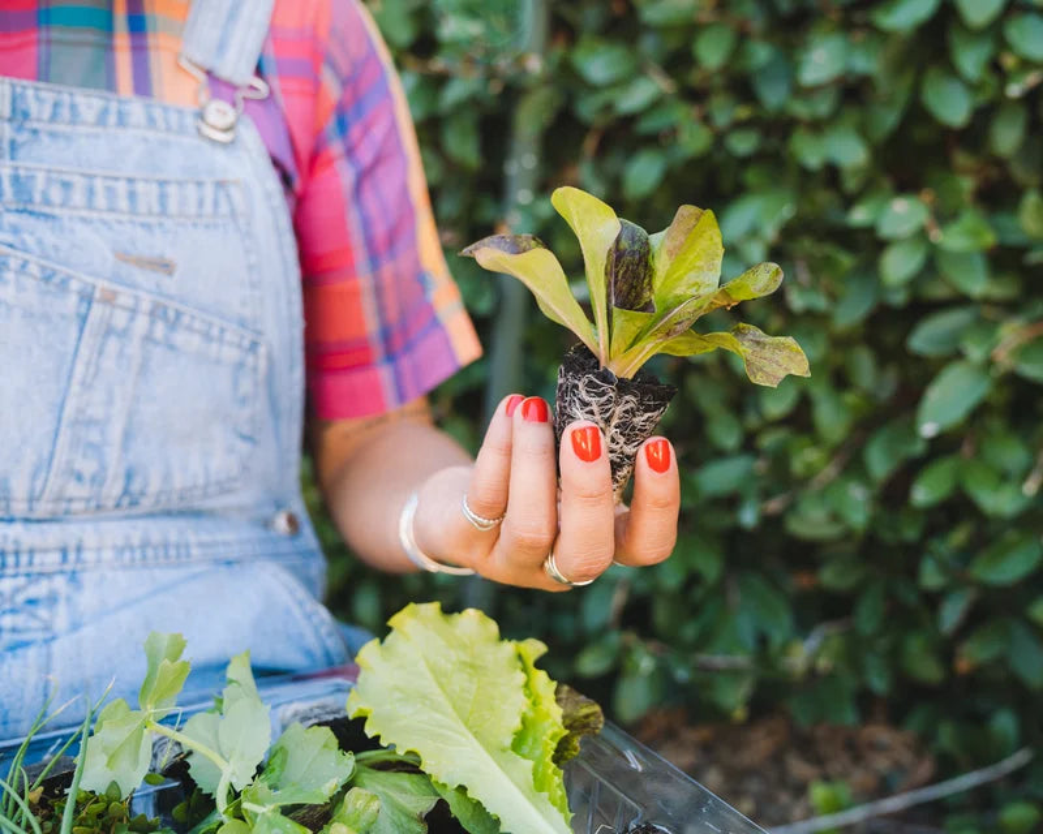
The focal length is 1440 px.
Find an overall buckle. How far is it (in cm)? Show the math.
Pixel: (219, 108)
Opposite edges: (177, 61), (237, 120)
Apparent span = √((237 - 177)² + (120 - 61)²) = 84 px
True span ≈ 3.4 cm
Depth = focal length · true span / apparent span = 1440 · 3.4 / 84 = 58.3 cm
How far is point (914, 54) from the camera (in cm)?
82.0
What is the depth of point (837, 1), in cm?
82.7
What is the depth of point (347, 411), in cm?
67.5
